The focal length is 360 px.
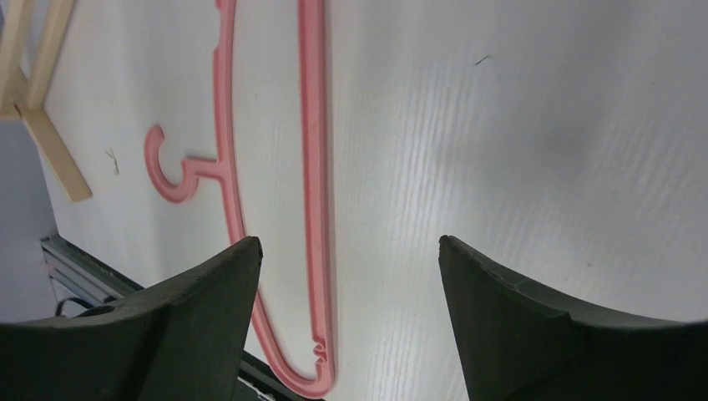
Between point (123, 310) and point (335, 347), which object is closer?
point (123, 310)

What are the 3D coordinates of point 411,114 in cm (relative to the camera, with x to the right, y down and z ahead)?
(3.5, -5.3, 21.6)

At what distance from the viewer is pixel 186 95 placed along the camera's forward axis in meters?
0.316

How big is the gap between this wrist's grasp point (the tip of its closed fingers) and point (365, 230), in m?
0.109

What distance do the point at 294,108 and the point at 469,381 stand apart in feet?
0.678

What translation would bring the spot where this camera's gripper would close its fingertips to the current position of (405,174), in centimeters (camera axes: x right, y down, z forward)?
(3.5, -3.4, 8.0)

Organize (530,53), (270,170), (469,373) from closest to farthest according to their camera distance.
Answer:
(469,373) < (530,53) < (270,170)

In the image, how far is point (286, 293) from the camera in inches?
12.66

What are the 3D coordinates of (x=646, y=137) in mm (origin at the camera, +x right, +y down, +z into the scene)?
(134, -29, 162)

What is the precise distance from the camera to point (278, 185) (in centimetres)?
28.8

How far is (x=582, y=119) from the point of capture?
173 mm

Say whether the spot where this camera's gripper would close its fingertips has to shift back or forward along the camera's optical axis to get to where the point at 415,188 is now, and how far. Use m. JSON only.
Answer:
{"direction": "forward", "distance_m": 0.079}

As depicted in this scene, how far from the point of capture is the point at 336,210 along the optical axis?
0.265 meters

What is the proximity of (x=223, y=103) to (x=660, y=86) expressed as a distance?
0.907 feet

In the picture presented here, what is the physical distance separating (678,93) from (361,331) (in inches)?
9.45

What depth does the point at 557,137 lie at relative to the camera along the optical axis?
180 mm

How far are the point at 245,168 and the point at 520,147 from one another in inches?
8.33

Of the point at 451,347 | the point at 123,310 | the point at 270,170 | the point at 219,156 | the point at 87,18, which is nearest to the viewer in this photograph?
the point at 123,310

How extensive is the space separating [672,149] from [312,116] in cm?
19.3

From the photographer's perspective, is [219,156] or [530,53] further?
[219,156]

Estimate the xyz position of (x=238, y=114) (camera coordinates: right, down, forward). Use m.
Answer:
(-0.092, -0.071, 0.290)

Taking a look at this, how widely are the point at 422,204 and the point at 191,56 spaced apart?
0.227m

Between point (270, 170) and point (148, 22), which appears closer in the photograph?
point (270, 170)

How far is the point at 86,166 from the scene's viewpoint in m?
0.451

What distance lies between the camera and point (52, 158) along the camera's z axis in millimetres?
451

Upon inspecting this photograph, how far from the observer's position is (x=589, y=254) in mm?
188

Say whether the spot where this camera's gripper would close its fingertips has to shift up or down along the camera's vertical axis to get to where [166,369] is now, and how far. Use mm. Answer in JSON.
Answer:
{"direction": "down", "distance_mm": 18}
